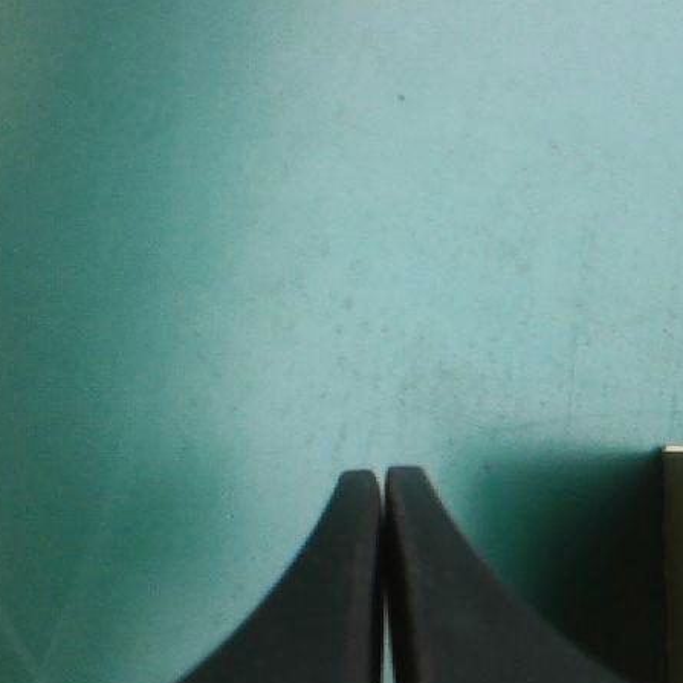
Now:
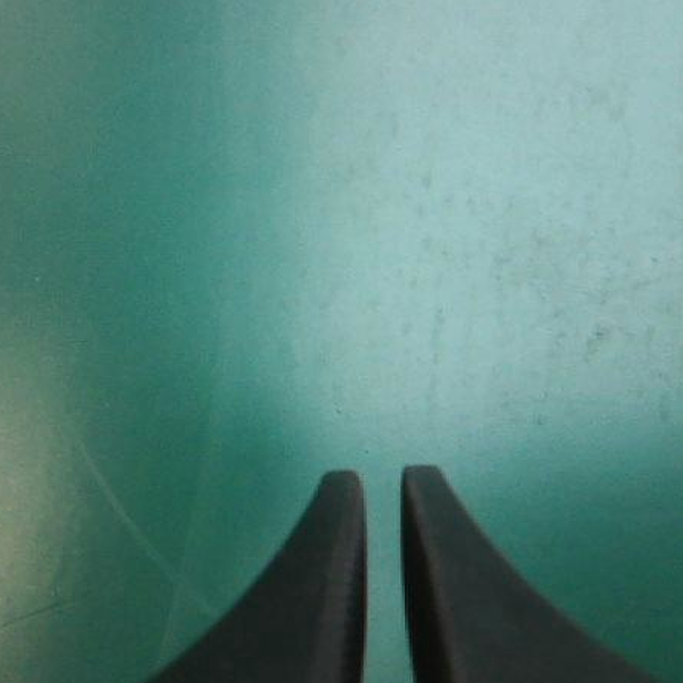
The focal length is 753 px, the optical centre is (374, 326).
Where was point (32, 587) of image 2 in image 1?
out of view
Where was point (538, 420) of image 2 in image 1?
hidden
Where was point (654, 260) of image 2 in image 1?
[543, 404]
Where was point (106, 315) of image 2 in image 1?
[12, 391]
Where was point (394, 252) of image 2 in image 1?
[308, 366]
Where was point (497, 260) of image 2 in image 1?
[402, 385]
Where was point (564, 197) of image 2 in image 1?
[469, 336]
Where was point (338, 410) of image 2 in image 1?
[231, 513]
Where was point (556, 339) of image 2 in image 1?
[448, 467]
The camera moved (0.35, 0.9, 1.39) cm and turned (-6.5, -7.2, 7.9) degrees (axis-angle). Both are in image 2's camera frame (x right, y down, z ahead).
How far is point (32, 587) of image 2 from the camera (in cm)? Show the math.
In image 1: out of view, so can't triangulate
Estimated depth: about 22.1 cm
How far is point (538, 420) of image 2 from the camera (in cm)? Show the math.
In image 1: hidden, so can't triangulate
Estimated depth: about 25.2 cm
